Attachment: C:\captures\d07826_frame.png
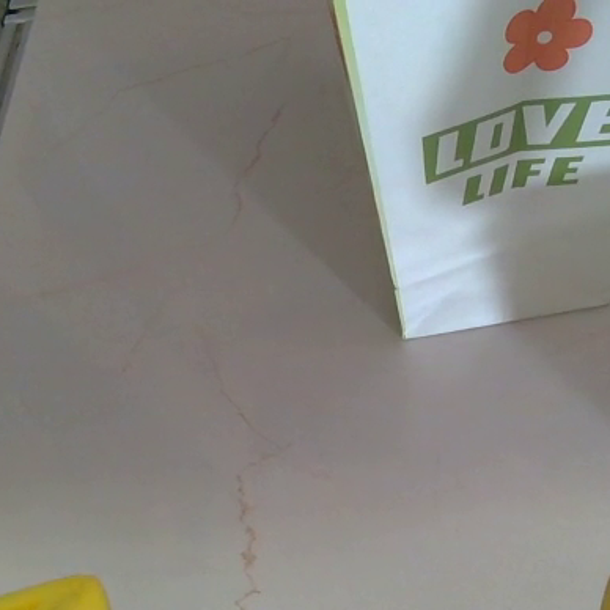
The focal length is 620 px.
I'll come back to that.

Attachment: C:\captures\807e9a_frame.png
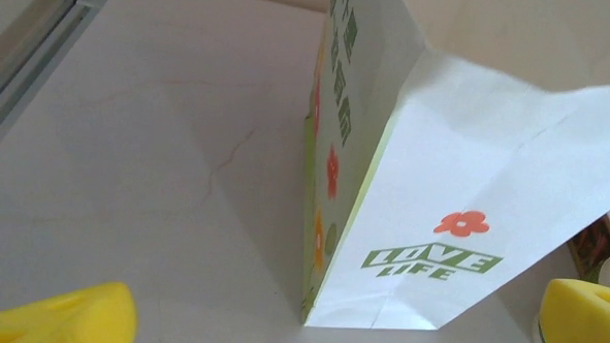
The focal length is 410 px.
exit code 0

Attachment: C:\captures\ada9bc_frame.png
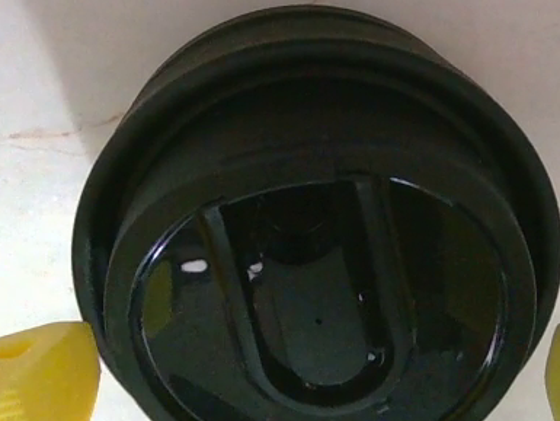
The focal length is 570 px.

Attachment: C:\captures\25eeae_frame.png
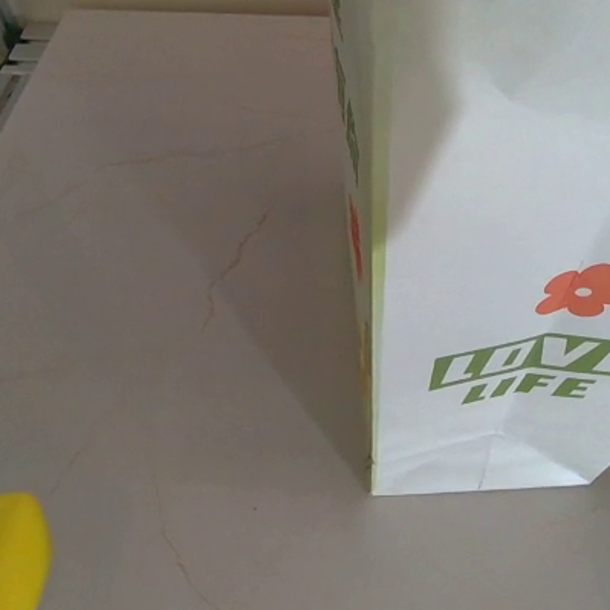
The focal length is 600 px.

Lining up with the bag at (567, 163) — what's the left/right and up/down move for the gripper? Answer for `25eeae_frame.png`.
Right: 4.4 centimetres, up: 4.5 centimetres

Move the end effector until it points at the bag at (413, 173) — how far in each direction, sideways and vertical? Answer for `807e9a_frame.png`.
Right: 2.8 centimetres, up: 0.1 centimetres

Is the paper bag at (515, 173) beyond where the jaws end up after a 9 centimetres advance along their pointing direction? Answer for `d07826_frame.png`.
Yep

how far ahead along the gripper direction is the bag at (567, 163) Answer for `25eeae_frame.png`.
4.9 centimetres

